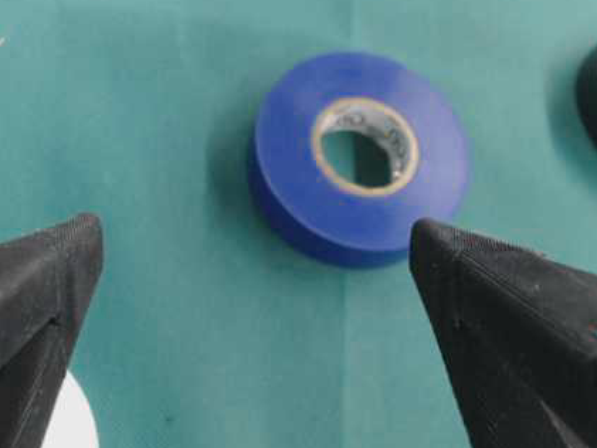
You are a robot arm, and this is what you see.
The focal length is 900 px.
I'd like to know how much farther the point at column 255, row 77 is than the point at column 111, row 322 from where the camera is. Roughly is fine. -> Relative to the camera, the point at column 255, row 77 is deeper than the point at column 111, row 322 by 5 cm.
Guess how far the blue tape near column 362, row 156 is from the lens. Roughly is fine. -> The depth at the blue tape near column 362, row 156 is 33 cm.
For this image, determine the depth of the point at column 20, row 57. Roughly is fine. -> The distance from the camera to the point at column 20, row 57 is 31 cm.
